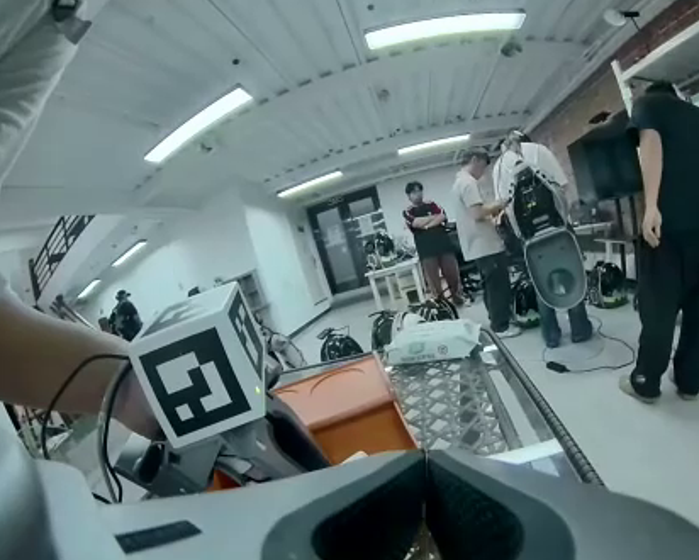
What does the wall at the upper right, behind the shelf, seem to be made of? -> Brick
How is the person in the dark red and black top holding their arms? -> Folded across the chest
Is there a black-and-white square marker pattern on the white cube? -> Yes, the white cube has a black-and-white square marker pattern on it.
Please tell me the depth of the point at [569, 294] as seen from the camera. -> 1.10 m.
